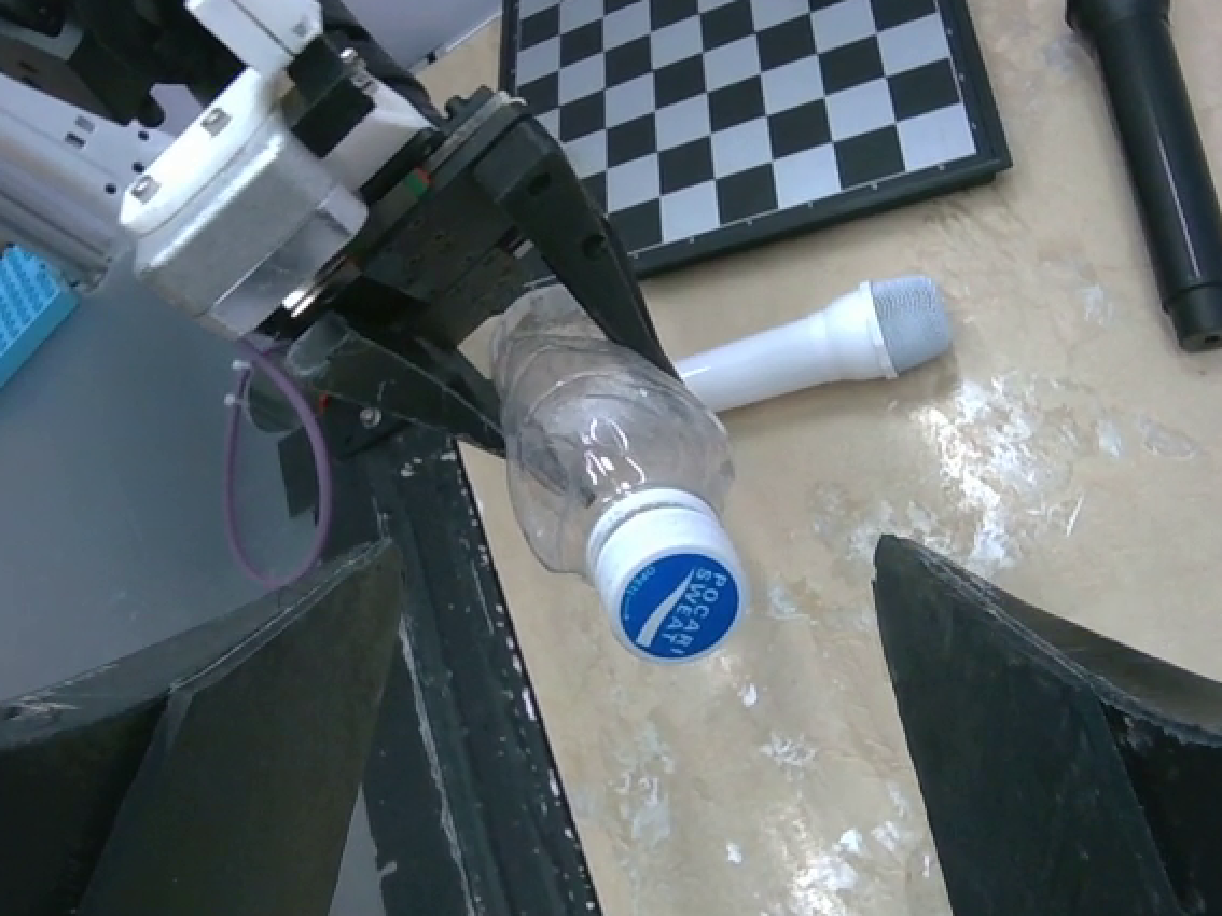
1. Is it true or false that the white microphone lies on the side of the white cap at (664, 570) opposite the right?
false
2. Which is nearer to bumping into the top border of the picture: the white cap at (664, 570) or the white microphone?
the white microphone
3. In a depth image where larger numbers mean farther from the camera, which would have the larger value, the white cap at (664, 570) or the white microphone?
the white microphone
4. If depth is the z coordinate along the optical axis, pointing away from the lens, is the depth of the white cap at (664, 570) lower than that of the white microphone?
yes
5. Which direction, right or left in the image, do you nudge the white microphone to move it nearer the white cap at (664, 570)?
left
